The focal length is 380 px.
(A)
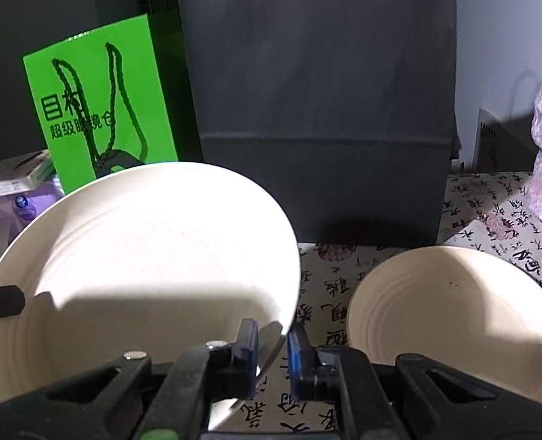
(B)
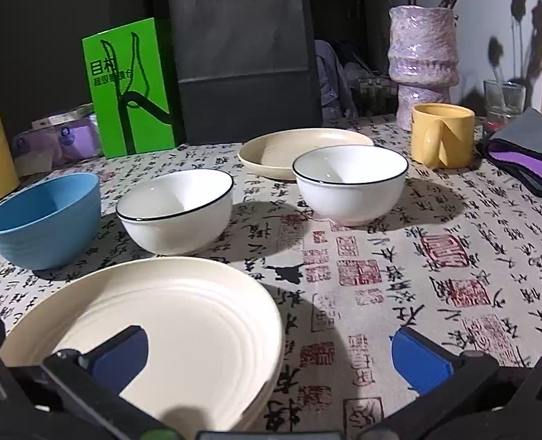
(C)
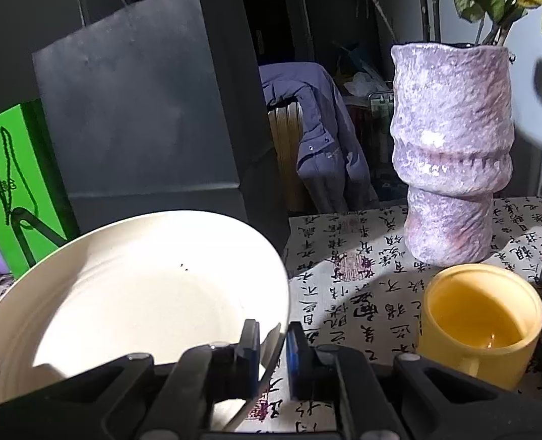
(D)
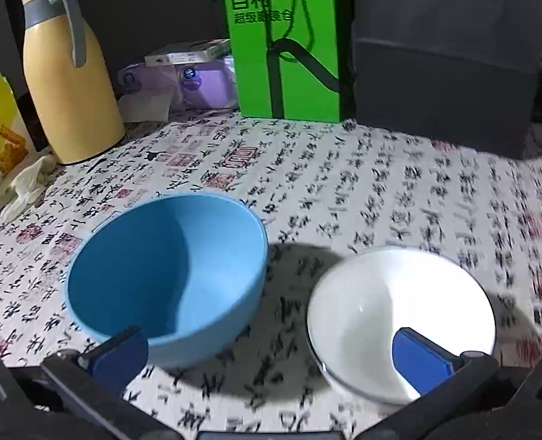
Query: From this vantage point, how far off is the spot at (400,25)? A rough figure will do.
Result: Approximately 43 cm.
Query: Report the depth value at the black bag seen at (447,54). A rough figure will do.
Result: Approximately 42 cm.
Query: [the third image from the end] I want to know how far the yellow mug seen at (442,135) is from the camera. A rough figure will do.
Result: Approximately 47 cm.
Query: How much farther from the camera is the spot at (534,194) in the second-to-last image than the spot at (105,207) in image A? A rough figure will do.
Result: 50 cm.
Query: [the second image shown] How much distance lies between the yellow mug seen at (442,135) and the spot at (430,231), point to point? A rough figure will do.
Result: Approximately 19 cm.
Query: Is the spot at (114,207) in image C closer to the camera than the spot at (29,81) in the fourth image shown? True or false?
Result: True.
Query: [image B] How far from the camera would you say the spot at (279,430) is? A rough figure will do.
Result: Approximately 18 cm.
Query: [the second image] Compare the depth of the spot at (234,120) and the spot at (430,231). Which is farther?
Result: The spot at (234,120).
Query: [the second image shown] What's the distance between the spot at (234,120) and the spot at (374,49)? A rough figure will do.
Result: Approximately 254 cm.
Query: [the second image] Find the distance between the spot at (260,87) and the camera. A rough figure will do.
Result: Approximately 65 cm.
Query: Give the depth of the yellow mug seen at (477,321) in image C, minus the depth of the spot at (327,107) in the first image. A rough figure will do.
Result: -6 cm.
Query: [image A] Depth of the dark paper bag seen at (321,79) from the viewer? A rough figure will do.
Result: Approximately 33 cm.
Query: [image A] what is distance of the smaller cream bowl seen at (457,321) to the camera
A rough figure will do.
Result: Approximately 31 cm.
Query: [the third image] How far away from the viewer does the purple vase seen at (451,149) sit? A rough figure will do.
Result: Approximately 32 cm.
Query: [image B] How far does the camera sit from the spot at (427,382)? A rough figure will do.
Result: Approximately 10 cm.
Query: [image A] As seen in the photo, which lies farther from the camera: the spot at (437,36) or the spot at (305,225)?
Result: The spot at (305,225).
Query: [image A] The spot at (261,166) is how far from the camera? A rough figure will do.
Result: Approximately 39 cm.
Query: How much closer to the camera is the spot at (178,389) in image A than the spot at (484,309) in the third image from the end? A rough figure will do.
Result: 17 cm.
